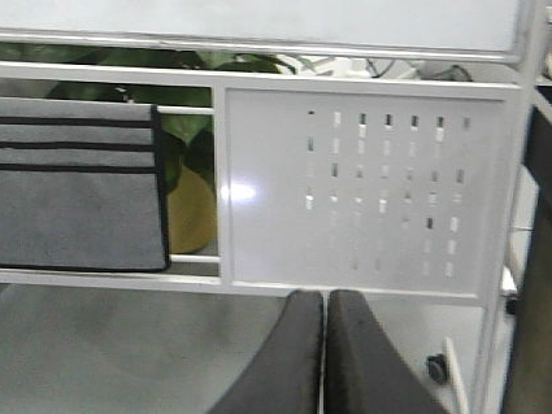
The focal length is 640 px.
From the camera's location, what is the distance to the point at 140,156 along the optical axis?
102.3 centimetres

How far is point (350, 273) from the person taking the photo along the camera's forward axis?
3.618 ft

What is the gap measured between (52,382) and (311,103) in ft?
3.15

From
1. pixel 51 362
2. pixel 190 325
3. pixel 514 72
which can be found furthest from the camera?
pixel 190 325

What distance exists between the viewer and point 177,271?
1.17 m

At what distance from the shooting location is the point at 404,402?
0.08 metres

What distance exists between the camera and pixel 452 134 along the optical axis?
970 mm

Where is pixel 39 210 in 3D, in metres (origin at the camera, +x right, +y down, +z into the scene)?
(-0.382, 0.005, 1.086)

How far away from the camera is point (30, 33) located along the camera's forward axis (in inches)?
37.84

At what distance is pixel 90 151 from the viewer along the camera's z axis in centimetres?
102.8

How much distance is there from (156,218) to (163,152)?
112 mm

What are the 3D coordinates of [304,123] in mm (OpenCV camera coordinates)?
(44, -129, 988)

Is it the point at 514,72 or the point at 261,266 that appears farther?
the point at 261,266

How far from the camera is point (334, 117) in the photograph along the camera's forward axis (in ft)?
3.21

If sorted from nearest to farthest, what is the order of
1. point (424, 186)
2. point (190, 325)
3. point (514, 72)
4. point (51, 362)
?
point (514, 72) < point (424, 186) < point (51, 362) < point (190, 325)

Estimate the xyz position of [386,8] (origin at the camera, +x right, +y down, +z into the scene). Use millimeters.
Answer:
(156, -282, 894)

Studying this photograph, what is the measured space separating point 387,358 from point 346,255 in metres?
1.00

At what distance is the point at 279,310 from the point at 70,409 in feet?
1.87

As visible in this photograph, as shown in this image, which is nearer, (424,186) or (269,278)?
(424,186)

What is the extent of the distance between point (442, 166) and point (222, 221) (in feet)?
1.21

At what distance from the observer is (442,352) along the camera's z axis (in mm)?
1593

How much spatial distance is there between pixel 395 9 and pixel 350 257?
0.42 metres
